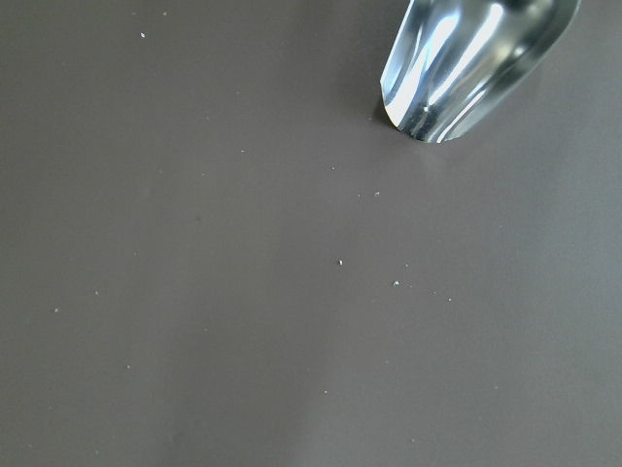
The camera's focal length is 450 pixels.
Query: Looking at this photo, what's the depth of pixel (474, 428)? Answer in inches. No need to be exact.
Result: Roughly 12 in.
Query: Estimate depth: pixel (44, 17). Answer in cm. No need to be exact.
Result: Maybe 35 cm.
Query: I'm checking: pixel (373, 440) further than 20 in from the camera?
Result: Nope.
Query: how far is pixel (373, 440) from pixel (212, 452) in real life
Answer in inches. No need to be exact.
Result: Around 4 in.
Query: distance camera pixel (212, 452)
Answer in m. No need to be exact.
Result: 0.31 m.
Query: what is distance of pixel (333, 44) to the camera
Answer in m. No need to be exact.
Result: Maybe 0.33 m.
